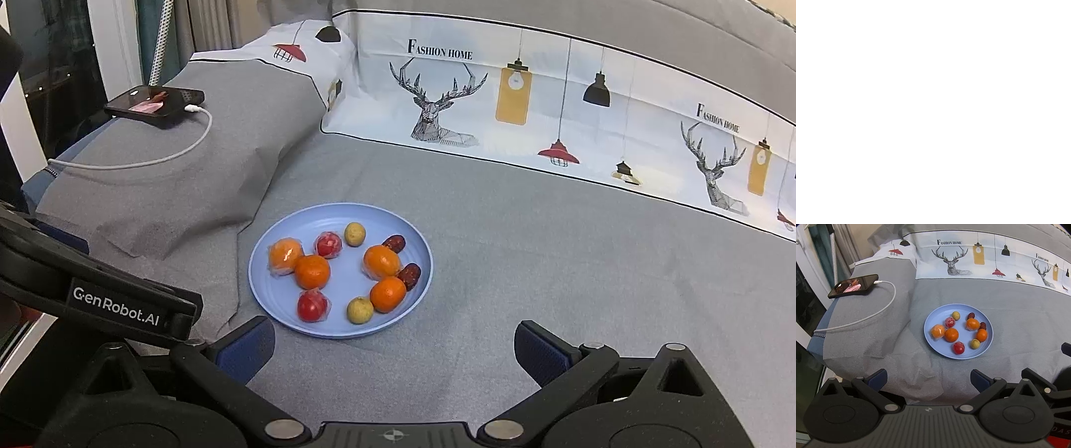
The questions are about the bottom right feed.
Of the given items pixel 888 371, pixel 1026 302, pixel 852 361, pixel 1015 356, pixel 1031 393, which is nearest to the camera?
pixel 1031 393

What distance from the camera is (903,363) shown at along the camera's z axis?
0.270m

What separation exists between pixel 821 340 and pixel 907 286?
0.915ft

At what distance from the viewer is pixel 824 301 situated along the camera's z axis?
2.320 feet

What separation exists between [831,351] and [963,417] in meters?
0.244

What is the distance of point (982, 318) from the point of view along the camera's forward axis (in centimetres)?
37.2

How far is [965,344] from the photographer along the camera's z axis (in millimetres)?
340

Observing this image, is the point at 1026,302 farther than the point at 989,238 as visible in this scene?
No

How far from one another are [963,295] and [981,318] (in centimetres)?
14.4

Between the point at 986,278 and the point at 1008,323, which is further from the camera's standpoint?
the point at 986,278

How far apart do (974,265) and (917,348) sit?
543 millimetres

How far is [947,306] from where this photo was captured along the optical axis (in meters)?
0.404

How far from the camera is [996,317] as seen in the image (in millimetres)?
390

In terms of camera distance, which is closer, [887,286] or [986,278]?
[887,286]

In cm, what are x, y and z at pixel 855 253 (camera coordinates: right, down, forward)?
(-56.0, -64.5, 67.7)

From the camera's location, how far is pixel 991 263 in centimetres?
54.7

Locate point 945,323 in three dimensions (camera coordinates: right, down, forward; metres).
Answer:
(0.045, -0.045, 0.369)

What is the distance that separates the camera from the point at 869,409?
0.176 ft

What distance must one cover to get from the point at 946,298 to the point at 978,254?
36.4cm

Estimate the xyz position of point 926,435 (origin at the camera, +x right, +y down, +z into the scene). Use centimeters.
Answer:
(-0.1, 4.0, 4.1)

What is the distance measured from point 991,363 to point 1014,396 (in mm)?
267

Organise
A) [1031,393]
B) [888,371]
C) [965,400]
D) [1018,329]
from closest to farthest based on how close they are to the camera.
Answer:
[1031,393], [888,371], [965,400], [1018,329]

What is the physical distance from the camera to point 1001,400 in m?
0.061
